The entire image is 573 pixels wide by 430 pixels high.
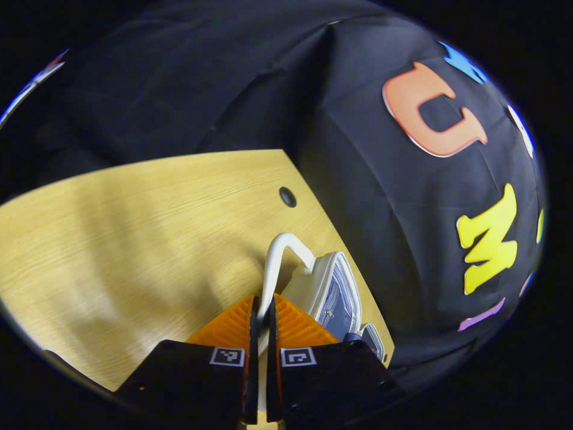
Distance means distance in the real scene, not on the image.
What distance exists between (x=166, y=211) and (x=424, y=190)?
0.525 meters

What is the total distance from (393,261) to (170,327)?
1.826ft

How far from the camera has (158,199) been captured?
0.167 metres

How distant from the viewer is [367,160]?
16.27 inches

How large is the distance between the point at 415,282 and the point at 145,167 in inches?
28.56

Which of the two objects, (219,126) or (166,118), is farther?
(219,126)

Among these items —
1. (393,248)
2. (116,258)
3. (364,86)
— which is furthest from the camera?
(393,248)

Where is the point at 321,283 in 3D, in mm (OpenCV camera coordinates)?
(36, 78, 176)

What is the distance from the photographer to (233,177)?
0.277 m

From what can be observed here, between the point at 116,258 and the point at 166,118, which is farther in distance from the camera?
the point at 166,118

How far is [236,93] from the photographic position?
396 millimetres

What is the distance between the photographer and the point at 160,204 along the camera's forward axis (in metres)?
0.167

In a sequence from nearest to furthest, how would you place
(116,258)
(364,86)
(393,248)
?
(116,258)
(364,86)
(393,248)

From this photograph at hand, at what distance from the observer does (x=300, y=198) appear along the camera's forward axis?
1.356ft

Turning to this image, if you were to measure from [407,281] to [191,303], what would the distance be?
605 mm

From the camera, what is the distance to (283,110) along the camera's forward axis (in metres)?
0.437

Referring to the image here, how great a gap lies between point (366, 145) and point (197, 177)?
1.255 ft

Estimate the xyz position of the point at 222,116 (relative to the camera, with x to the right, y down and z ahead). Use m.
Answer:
(-0.181, -0.334, 0.469)

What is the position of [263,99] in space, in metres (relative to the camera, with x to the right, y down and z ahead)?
(-0.055, -0.363, 0.430)

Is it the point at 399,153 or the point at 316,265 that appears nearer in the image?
the point at 316,265

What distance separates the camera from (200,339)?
0.224 ft

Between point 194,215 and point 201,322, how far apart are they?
0.431 ft

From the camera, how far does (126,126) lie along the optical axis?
0.326 meters
